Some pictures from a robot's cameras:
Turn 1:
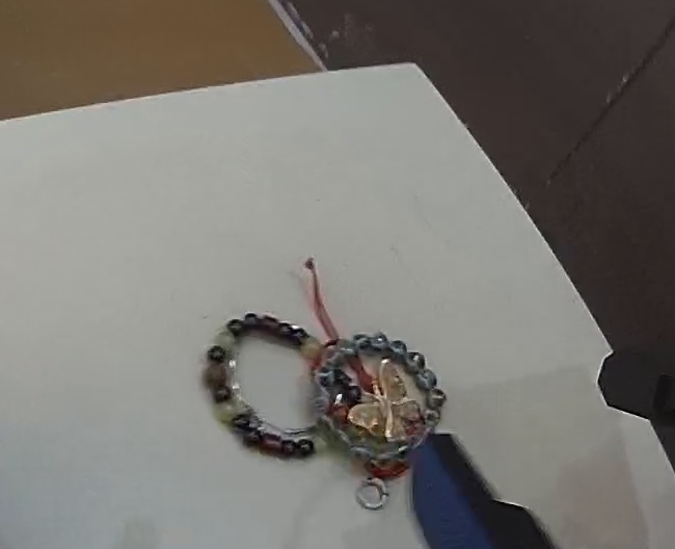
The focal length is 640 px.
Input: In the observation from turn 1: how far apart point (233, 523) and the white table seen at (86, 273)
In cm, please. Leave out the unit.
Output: 12.1
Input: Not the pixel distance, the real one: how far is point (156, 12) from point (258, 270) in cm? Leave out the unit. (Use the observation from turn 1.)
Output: 93.0
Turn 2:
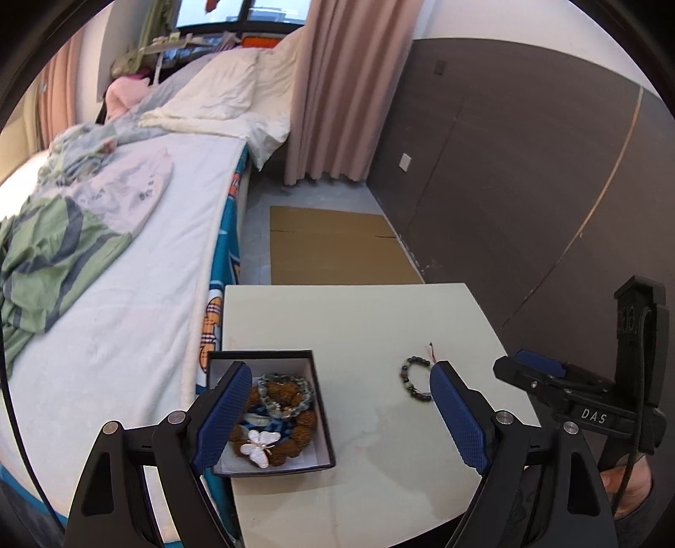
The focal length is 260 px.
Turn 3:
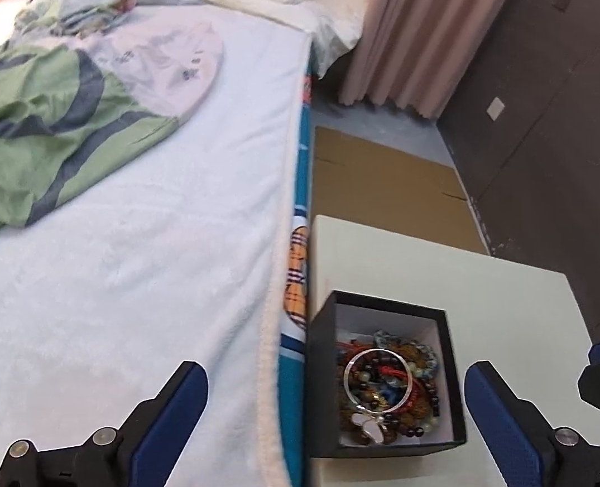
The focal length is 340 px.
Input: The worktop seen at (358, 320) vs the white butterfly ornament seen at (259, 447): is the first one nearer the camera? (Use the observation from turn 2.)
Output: no
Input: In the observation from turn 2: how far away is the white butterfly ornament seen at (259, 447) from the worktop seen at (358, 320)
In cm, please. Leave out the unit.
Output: 22.0
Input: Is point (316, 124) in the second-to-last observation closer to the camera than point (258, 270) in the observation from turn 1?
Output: no
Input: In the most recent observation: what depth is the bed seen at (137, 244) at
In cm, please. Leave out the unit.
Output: 29.9
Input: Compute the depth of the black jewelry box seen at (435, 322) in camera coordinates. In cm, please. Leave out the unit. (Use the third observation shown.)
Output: 26.5
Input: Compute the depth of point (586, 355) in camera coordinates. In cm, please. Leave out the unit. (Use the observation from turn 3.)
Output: 35.2
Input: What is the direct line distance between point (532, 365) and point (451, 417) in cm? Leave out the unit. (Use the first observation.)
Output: 6.2
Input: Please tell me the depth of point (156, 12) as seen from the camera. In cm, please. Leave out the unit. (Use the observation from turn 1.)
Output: 104.7
